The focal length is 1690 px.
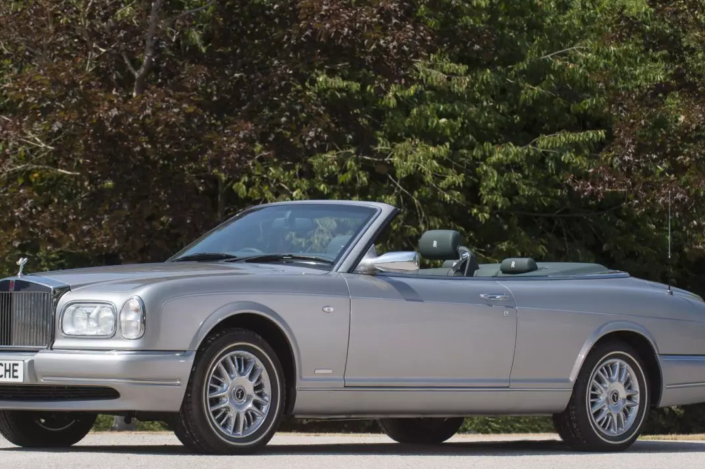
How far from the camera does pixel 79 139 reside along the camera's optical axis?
17.4 metres

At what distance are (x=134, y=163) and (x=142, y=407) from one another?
8.36 metres

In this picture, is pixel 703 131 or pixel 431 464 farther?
pixel 703 131

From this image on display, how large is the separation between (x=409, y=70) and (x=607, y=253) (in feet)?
33.8

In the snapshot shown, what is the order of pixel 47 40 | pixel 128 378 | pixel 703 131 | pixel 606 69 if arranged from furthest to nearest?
1. pixel 606 69
2. pixel 703 131
3. pixel 47 40
4. pixel 128 378

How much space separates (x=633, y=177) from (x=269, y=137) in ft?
18.0

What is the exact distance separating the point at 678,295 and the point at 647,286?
30cm

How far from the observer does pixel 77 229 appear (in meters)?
17.9

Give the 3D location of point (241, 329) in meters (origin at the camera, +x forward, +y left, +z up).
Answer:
(10.08, 0.67, -0.57)

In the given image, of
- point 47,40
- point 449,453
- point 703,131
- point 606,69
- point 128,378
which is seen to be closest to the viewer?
point 128,378

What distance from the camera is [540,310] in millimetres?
11685

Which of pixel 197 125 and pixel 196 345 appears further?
pixel 197 125

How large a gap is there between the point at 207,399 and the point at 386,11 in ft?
31.1

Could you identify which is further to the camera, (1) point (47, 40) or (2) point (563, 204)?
(2) point (563, 204)

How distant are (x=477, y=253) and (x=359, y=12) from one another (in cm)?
694

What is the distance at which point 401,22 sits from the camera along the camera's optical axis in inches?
740

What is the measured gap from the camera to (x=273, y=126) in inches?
754

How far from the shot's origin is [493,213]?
25599 millimetres

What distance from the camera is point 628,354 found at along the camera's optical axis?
12184 millimetres

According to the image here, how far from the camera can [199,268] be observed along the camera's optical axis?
34.6 ft

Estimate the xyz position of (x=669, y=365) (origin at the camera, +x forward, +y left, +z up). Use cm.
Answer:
(1239, -232, -96)

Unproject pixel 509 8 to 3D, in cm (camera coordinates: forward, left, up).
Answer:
(2627, -244, 352)

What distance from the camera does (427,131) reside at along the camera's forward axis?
956 inches
